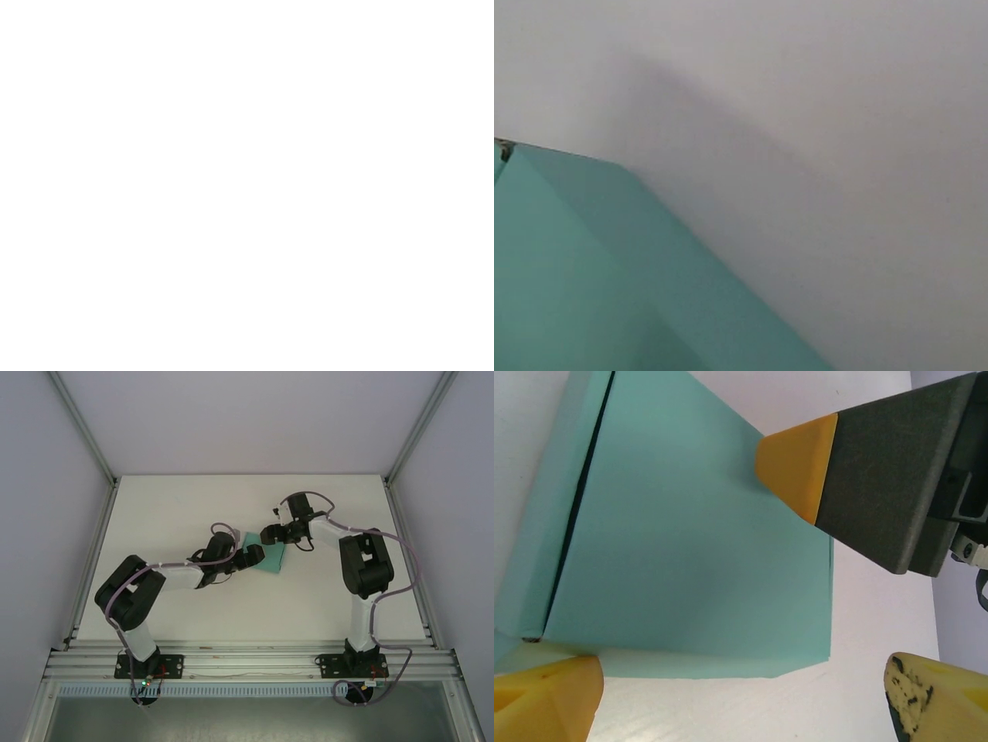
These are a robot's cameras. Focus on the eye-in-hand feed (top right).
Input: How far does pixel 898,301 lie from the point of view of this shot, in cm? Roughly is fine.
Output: The camera is 12 cm from pixel 898,301.
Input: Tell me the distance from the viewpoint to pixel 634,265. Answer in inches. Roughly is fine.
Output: The depth is 4 in.
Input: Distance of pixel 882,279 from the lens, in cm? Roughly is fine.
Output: Around 12 cm.
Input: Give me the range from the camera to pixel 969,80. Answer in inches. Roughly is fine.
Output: Pixel 969,80 sits about 4 in away.
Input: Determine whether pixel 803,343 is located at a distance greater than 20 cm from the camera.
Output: no
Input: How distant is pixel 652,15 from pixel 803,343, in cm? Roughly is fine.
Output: About 11 cm.
